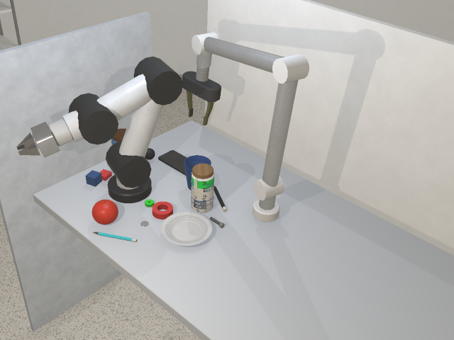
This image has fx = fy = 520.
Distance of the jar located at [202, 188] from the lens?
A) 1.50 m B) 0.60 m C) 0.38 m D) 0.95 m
A
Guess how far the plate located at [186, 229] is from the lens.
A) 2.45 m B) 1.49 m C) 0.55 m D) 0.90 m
B
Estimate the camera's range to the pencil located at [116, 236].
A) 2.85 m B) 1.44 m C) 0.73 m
B
